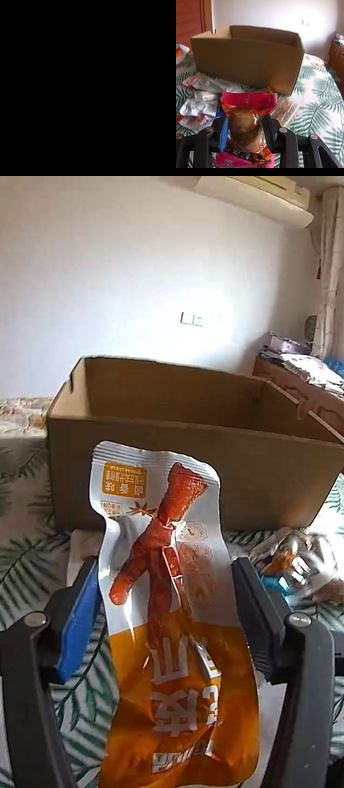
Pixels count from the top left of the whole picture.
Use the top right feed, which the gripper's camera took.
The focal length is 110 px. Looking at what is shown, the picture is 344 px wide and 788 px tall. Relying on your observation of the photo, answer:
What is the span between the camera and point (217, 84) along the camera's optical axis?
24.4 centimetres

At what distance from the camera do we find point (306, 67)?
379mm

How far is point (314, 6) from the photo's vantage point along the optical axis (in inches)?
53.00

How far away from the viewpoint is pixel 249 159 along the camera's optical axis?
0.084 meters

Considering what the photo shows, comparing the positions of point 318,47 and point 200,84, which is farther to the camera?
point 318,47

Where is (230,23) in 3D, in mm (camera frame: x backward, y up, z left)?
(-1856, 1242, 578)

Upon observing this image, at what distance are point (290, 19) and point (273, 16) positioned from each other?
0.312 metres

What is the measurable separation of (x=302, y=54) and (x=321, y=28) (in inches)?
81.28

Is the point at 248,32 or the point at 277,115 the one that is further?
the point at 248,32

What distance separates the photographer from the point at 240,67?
21.1 cm

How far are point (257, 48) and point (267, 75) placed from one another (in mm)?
56

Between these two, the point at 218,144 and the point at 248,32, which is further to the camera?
the point at 248,32

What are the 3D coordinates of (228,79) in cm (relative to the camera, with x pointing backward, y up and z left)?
(-24.2, 1.1, 7.4)

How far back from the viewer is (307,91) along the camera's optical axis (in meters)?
0.266

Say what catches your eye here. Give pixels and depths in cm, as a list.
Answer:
- wooden wardrobe (176, 6): 53.2 cm
- leaf-print cover (325, 106): 22.8 cm
- box (245, 64): 20.3 cm

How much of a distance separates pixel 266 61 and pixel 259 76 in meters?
0.037

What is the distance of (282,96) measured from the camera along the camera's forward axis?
226mm

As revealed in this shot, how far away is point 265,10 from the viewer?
1.603 m
